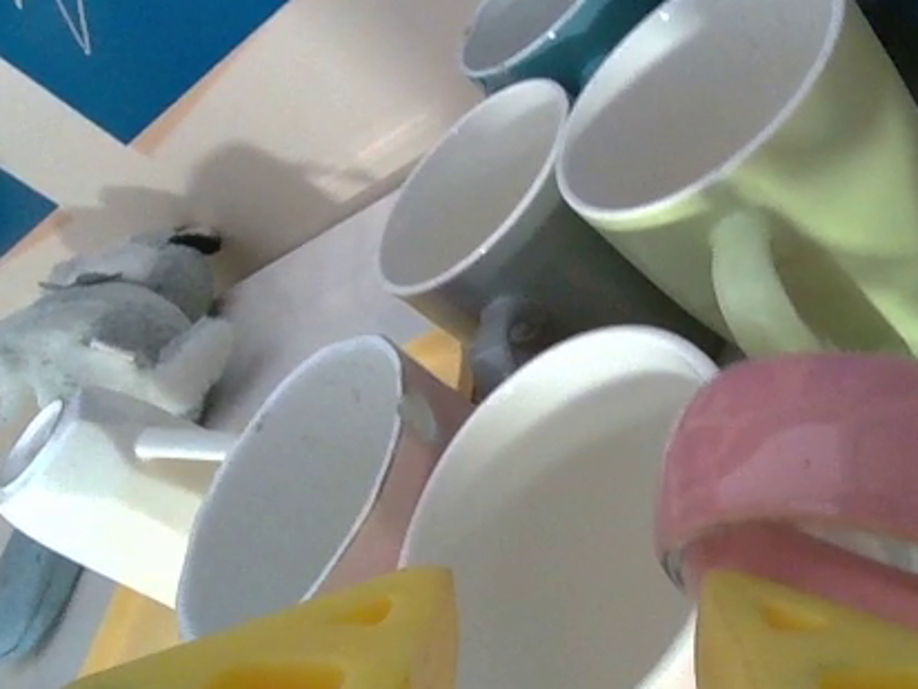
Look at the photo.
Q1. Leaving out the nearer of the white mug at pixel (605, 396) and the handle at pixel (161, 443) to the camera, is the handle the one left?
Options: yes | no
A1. yes

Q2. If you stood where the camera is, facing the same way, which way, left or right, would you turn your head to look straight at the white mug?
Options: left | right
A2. right

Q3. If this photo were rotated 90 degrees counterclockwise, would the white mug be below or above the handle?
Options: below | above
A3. above

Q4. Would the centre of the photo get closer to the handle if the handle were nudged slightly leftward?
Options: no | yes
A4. no

